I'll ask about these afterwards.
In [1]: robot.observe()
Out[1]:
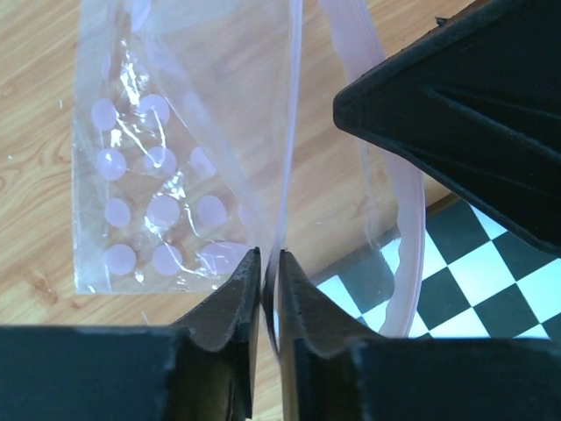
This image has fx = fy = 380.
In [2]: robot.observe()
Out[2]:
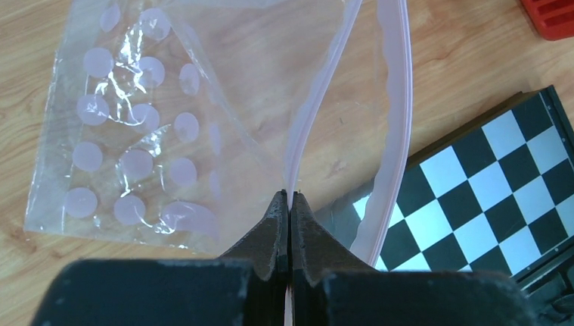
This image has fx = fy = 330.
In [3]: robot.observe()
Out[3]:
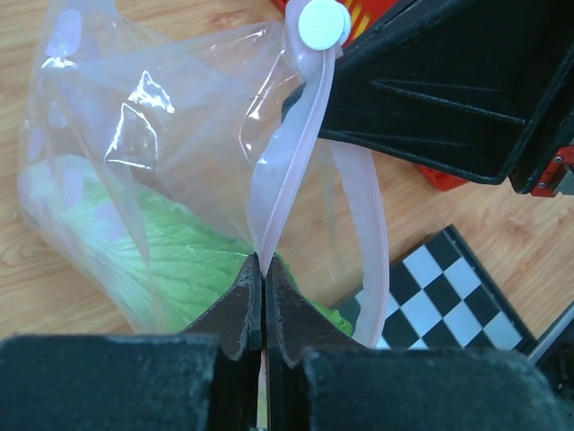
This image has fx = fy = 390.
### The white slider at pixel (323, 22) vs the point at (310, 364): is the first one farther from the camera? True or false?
True.

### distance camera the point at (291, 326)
Approximately 8.5 cm.

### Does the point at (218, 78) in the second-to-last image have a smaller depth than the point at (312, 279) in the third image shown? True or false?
True.

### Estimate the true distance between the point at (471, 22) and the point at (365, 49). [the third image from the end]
Approximately 23.9 cm.

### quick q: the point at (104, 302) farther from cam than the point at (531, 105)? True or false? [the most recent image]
True.

